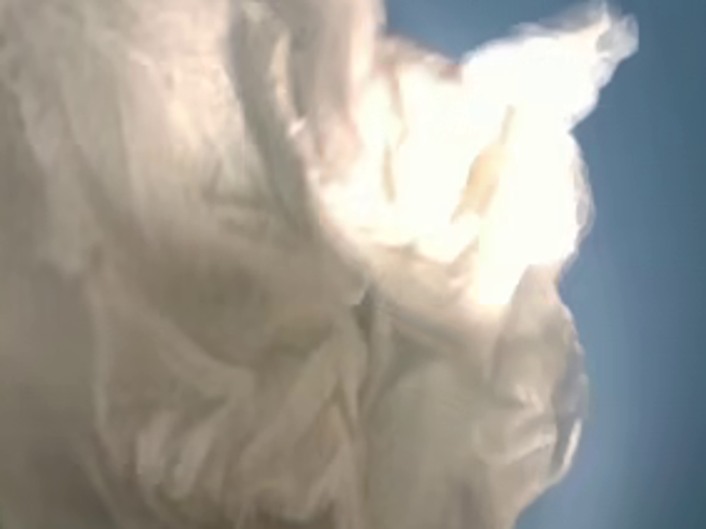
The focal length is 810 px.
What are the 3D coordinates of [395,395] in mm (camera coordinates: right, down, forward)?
(5, 15, 95)

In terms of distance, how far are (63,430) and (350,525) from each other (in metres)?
0.04

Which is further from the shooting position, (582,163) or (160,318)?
(582,163)

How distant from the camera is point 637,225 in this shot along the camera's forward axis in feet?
0.47

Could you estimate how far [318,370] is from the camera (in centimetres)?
9.5

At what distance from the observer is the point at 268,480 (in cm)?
9.2

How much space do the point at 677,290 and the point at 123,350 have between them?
0.10 meters

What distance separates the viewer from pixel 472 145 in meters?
0.11

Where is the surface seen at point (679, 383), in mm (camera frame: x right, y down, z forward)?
(56, 20, 141)

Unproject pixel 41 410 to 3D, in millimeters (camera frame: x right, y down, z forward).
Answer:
(-37, 17, 95)

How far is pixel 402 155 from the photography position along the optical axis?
0.346 ft

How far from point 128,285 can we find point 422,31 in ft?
0.23

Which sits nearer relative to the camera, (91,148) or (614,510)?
(91,148)

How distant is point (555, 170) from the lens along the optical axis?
0.405 ft

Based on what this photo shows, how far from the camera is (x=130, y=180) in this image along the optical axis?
0.10 meters

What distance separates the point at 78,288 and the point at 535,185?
0.07 m

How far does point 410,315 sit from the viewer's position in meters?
0.10

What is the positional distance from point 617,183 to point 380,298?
0.211 ft

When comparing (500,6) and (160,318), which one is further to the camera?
(500,6)

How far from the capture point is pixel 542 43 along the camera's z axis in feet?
0.45

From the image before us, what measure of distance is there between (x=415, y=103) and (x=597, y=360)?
58 millimetres
